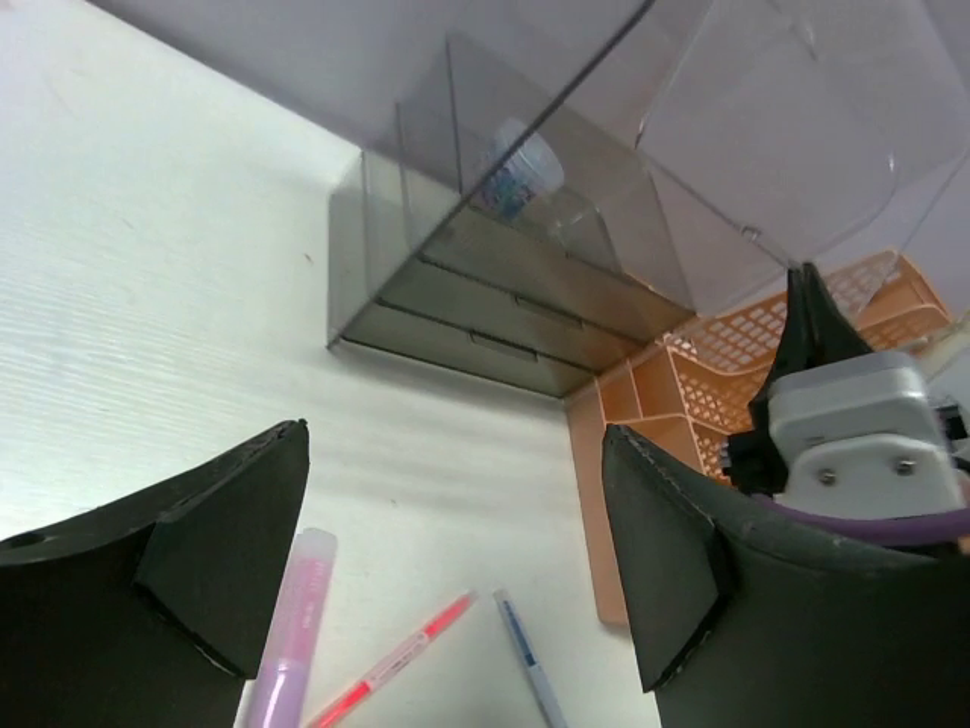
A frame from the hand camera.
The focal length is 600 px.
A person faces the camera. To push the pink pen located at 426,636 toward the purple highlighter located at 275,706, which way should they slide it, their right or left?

Right.

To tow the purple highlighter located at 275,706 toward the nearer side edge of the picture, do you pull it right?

No.

